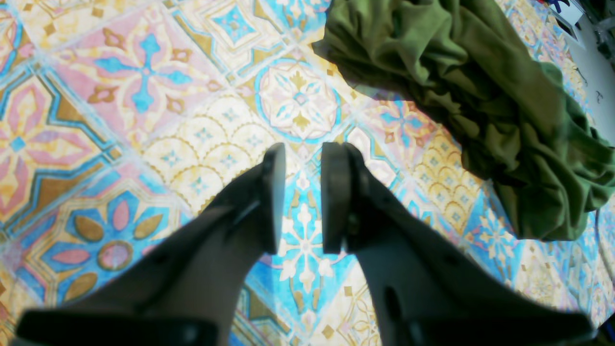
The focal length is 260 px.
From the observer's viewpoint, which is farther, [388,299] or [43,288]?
[43,288]

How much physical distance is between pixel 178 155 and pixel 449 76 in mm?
278

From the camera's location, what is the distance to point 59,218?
15.1 centimetres

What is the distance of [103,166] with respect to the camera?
6.59 inches

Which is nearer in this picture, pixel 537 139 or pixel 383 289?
pixel 383 289

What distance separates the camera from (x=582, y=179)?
29.7 centimetres

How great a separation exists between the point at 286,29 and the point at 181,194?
193 millimetres

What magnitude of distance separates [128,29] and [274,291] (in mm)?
227

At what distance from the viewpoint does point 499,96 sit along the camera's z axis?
0.285 m

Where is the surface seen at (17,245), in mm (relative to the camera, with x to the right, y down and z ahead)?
(-163, 38, 140)

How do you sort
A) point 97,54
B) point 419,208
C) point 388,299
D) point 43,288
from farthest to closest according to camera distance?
1. point 419,208
2. point 97,54
3. point 43,288
4. point 388,299

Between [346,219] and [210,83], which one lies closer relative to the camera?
[346,219]

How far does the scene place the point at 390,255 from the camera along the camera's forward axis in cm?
7.6

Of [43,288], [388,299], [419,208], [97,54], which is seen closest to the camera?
[388,299]

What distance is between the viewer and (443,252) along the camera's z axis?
65 mm

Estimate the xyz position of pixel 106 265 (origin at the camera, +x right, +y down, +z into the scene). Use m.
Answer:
(-0.123, 0.053, 0.154)

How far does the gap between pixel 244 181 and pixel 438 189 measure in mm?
262

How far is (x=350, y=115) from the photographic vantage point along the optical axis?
26.9cm

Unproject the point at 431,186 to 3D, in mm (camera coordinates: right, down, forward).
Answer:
(133, 12, 291)

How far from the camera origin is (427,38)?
0.235 m

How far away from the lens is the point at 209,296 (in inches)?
2.72

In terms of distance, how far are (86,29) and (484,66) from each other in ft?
1.150

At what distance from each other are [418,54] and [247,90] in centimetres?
15.7
